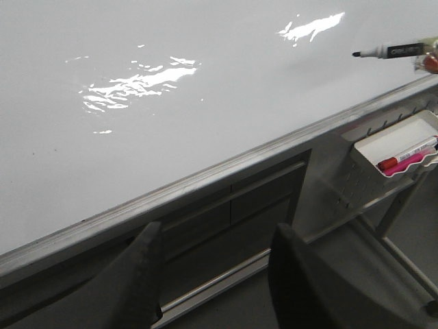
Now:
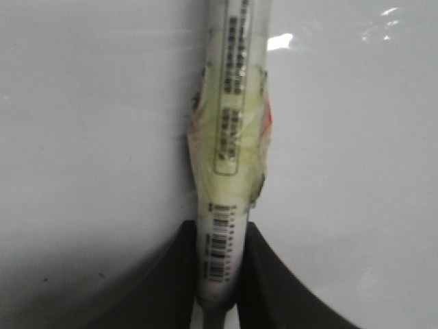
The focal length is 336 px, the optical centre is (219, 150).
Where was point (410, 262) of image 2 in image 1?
[176, 132]
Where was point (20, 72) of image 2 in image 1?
[14, 74]
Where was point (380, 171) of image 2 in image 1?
[151, 97]
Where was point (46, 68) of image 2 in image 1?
[22, 72]
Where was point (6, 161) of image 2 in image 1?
[12, 105]
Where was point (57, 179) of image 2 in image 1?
[30, 110]
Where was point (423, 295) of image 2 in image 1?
[188, 147]
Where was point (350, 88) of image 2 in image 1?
[129, 68]
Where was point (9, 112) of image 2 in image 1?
[11, 88]
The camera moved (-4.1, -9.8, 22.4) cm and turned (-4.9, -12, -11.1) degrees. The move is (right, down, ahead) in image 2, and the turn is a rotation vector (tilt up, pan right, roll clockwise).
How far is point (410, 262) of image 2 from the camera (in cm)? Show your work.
In image 1: (176, 132)
Lens distortion: small
Corrected for the turn = (176, 132) rotated by (4.9, 12, 11.1) degrees = (253, 102)
Parallax in y = 102 - 262 = -160 px
Pixels from centre = 102 - 150 = -48 px
Depth = (focal length * move down - pixels from centre * move ahead) / parallax = (336 * (-9.8) - (-48) * 22.4) / (-160) = (-3292.8 - (-1075.2)) / (-160) = -2217.6 / (-160) = 13.9 cm
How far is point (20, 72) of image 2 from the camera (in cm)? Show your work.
In image 1: (14, 74)
Lens distortion: small
Corrected for the turn = (14, 74) rotated by (4.9, 12, 11.1) degrees = (116, 22)
Parallax in x = 116 - 20 = 96 px
Pixels from centre = 116 - 219 = -103 px
Depth = (focal length * move right - pixels from centre * move ahead) / parallax = (336 * (-4.1) - (-103) * 22.4) / 96 = (-1377.6 - (-2307.2)) / 96 = 929.6 / 96 = 9.7 cm
